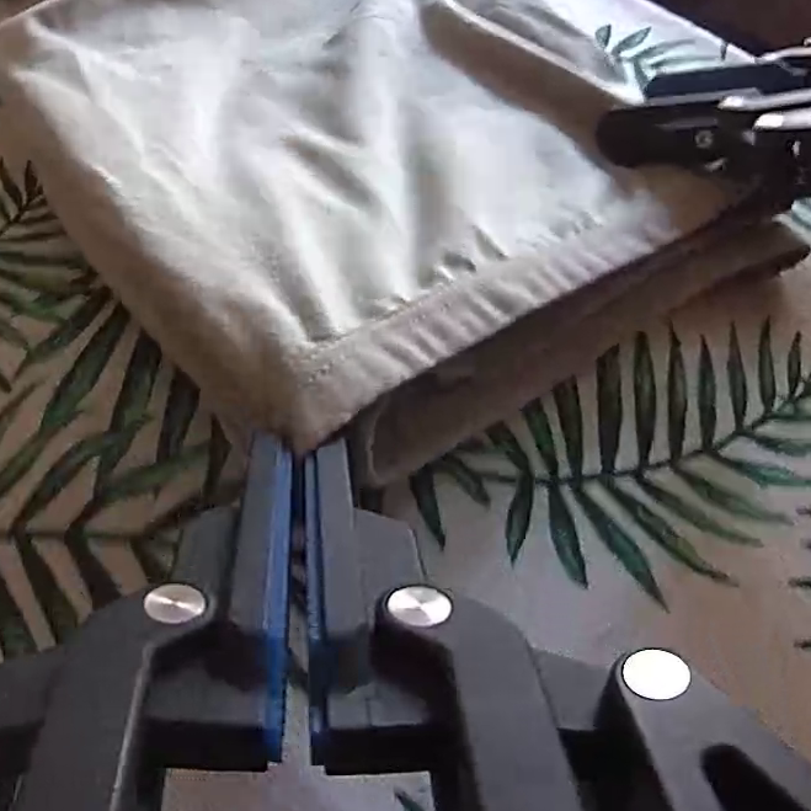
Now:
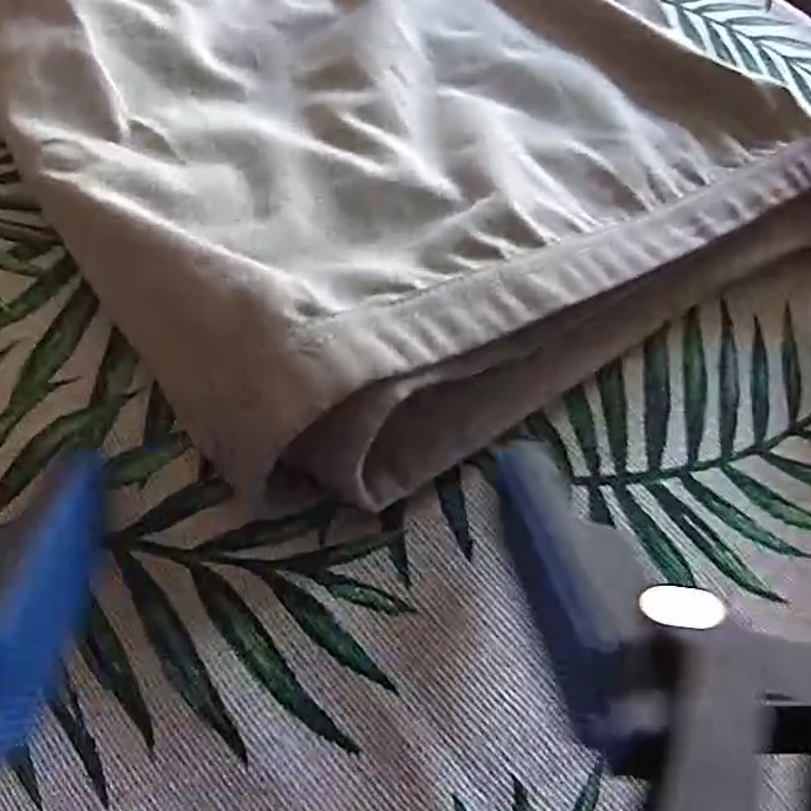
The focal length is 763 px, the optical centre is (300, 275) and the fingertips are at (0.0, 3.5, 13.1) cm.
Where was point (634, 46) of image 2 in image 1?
[589, 100]
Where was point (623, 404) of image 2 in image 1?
[578, 415]
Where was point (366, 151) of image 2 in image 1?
[353, 199]
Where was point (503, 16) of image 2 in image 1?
[469, 80]
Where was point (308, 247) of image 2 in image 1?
[303, 278]
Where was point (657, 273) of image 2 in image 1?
[611, 282]
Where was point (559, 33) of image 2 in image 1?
[520, 92]
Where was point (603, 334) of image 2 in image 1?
[561, 355]
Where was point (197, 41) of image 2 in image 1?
[199, 108]
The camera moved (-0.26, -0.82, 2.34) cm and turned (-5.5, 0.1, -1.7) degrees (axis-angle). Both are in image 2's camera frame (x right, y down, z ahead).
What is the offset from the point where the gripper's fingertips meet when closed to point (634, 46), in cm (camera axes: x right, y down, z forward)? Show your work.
In image 1: (589, 100)
Lens distortion: too large to triangulate
Depth by eye ~ 19.1 cm
Right of the camera ~ 9.3 cm
Down from the camera ~ -6.4 cm
Offset = (right, down, depth) - fingertips = (9.3, -6.4, 19.1) - (0.0, 3.5, 13.1) = (9.3, -9.9, 6.0) cm
Would closing now pinch that exact spot? no
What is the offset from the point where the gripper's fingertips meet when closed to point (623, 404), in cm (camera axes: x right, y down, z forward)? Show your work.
In image 1: (578, 415)
Lens distortion: large, but it mostly cancels out here
Without the rotation = (578, 415) rotated by (5.5, -0.1, 1.7) degrees = (570, 348)
Disparity in y = 348 - 404 = -56 px
Pixels from centre = 348 - 275 = 73 px
Depth = (focal length * move down - pixels from centre * move ahead) / disparity = (763 * (-0.82) - 73 * 2.34) / (-56) = (-625.66 - 170.82) / (-56) = -796.48 / (-56) = 14.2 cm
Right of the camera ~ 6.5 cm
Down from the camera ~ 2.6 cm
Offset = (right, down, depth) - fingertips = (6.5, 2.6, 14.2) - (0.0, 3.5, 13.1) = (6.5, -0.9, 1.1) cm
Would closing now pinch that exact spot? no
